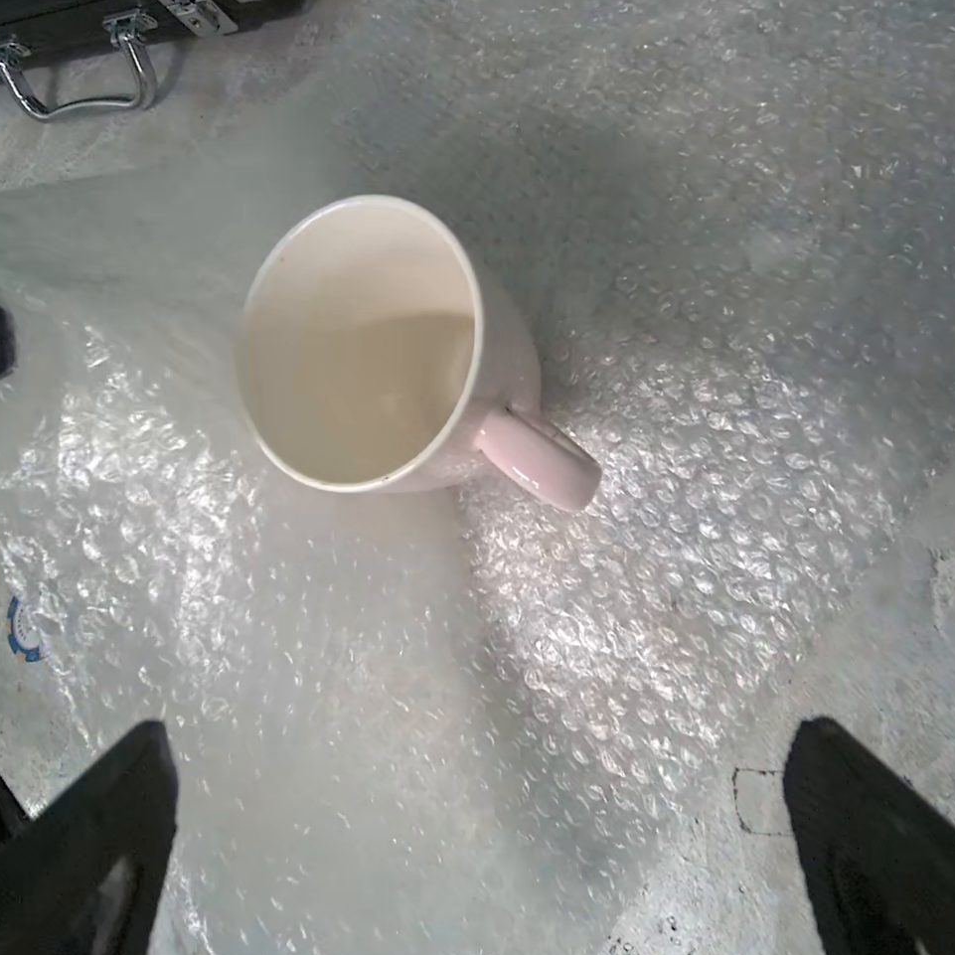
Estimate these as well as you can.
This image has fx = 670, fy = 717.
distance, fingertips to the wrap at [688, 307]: 20.3 cm
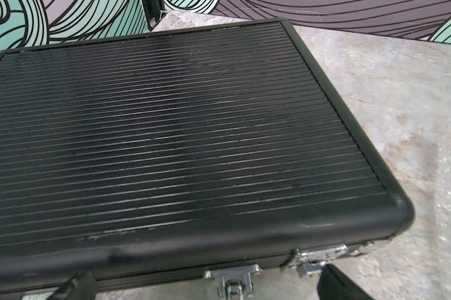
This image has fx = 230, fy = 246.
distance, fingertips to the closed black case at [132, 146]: 9.3 cm
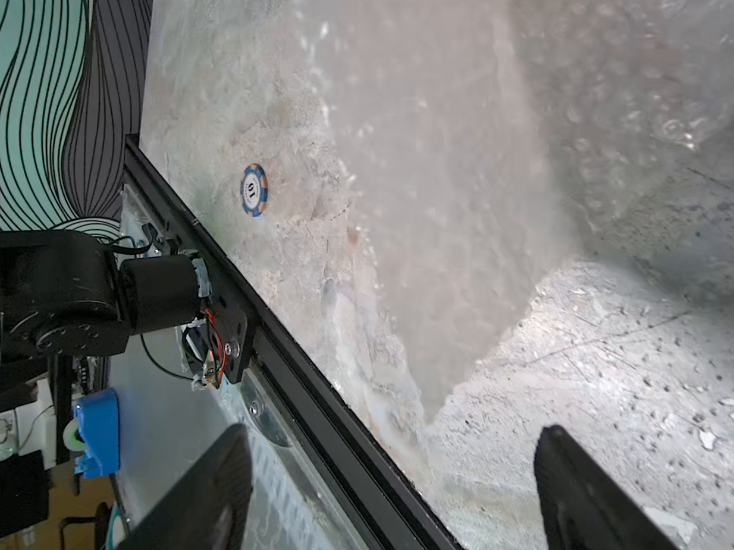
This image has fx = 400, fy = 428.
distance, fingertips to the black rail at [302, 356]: 20.3 cm
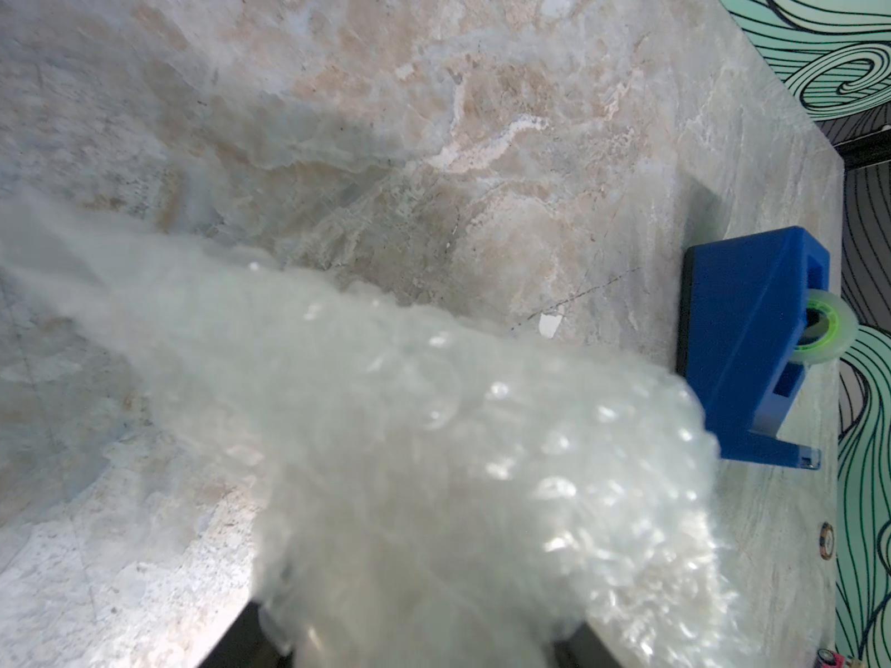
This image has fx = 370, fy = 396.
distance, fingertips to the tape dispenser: 29.1 cm
